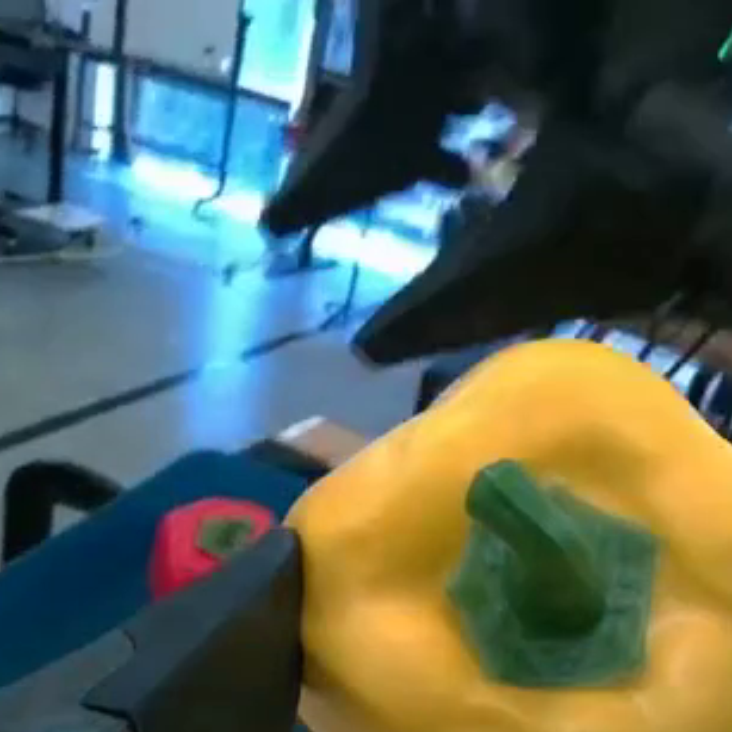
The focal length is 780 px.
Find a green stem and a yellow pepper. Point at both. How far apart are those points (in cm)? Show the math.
Green stem: pixel (559, 587), depth ≈ 9.0 cm
Yellow pepper: pixel (542, 532), depth ≈ 8.9 cm
Gap in the image plane ≈ 0.7 cm
Depth gap = 9.0 - 8.9 = 0.1 cm
Distance = sqrt(gap in the image plane^2 + depth gap^2) = sqrt(0.7^2 + 0.1^2) = 0.7 cm
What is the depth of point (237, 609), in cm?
8.0
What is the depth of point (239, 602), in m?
0.082
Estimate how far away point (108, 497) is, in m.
0.505
